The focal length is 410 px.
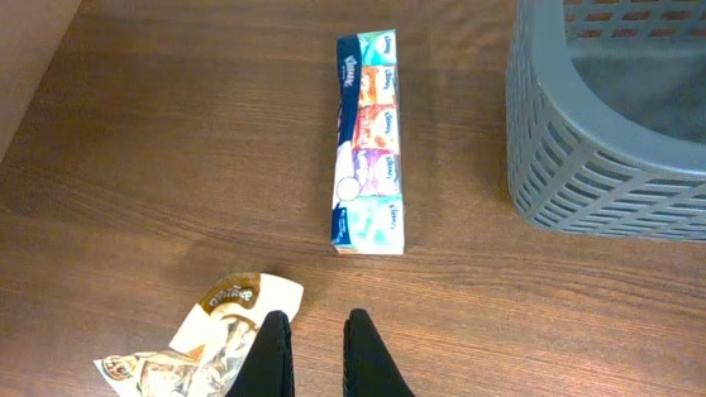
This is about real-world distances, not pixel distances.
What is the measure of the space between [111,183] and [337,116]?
31.9cm

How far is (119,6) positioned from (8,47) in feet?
0.576

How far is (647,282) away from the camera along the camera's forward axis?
42.2cm

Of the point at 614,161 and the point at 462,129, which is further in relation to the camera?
the point at 462,129

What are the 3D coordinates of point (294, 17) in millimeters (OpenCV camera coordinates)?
(-88, -271, 604)

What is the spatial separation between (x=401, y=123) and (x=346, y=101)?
0.085 meters

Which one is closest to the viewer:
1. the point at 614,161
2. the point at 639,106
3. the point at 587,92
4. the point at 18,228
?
the point at 587,92

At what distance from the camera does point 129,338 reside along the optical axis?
1.541 feet

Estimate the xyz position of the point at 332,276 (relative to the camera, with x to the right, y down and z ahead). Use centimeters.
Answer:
(-2.4, 8.7, 46.5)

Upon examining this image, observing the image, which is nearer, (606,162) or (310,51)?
(606,162)

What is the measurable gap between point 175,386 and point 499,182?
15.98 inches

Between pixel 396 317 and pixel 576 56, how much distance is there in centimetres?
36.7

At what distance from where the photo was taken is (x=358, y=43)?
0.495 m

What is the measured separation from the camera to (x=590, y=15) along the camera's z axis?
0.476 meters

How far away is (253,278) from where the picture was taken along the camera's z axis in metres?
0.436

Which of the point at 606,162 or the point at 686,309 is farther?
the point at 686,309

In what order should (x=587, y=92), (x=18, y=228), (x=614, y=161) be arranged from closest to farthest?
(x=587, y=92), (x=614, y=161), (x=18, y=228)

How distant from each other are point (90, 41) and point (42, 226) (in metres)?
0.315

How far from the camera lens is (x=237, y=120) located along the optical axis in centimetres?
55.3

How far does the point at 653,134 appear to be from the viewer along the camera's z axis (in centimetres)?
18.5

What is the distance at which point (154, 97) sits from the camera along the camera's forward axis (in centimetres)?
58.5

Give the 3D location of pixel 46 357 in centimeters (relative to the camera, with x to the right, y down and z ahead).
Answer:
(-36.4, 18.9, 47.5)

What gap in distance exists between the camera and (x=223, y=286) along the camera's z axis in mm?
439
